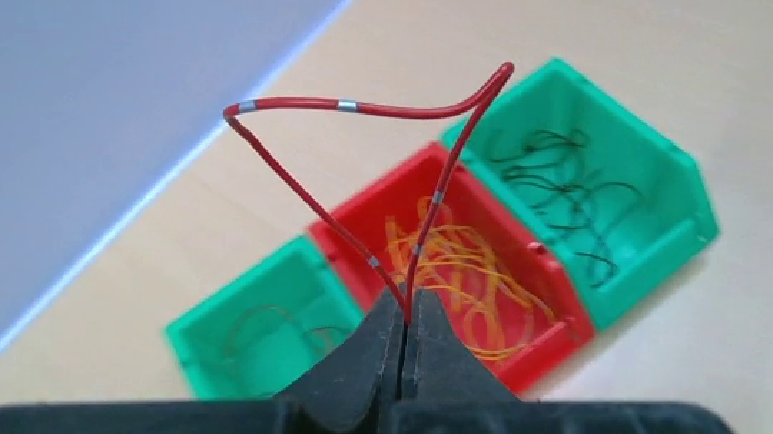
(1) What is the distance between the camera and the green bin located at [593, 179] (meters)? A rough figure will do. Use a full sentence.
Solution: The green bin located at [593, 179] sits 0.47 m from the camera.
